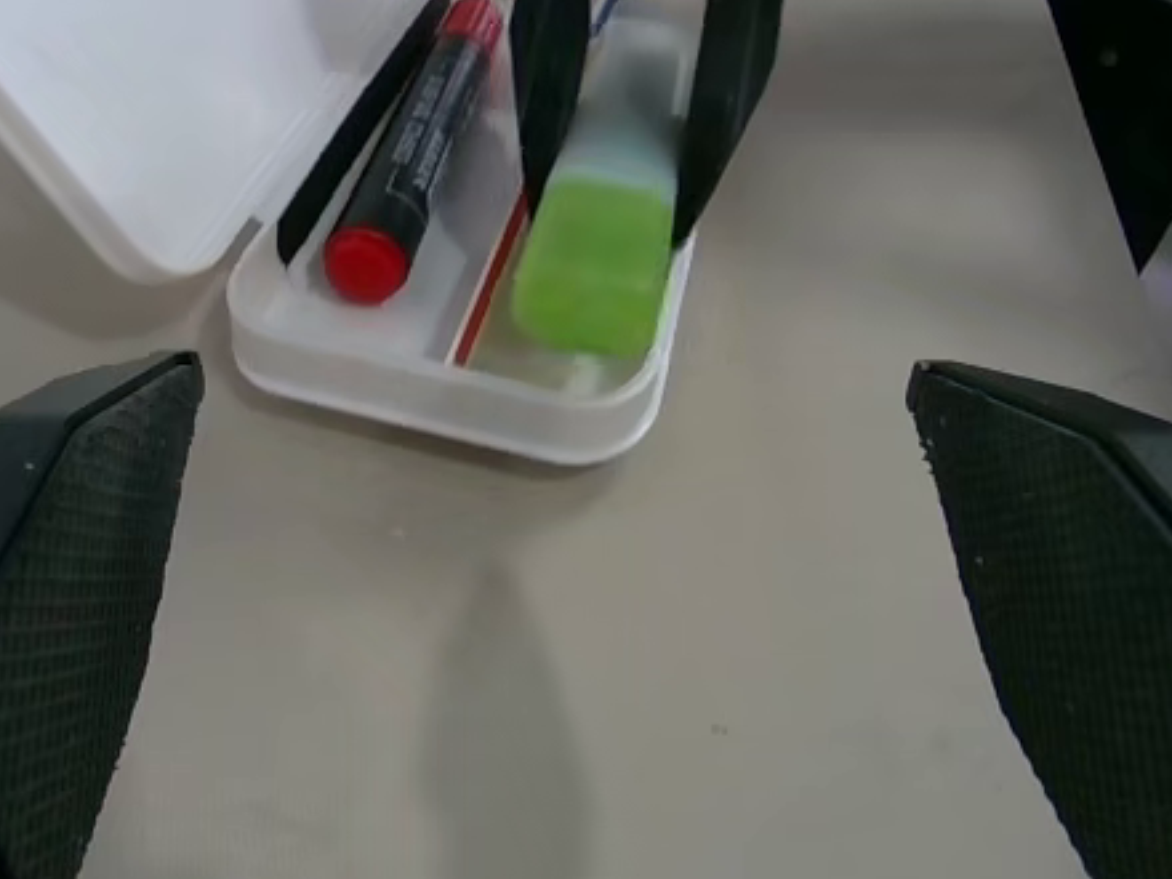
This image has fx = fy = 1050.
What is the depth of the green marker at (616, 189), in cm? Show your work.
Physical span: about 2.7 cm
Endpoints: (549, 173), (675, 204)
Apparent span = sqrt((675 - 549)^2 + (204 - 173)^2) = 130 px
Depth = focal length * physical span / apparent span = 1050 * 2.7 / 130 = 21.8 cm
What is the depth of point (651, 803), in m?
0.161
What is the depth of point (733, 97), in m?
0.208
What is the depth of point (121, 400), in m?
0.086
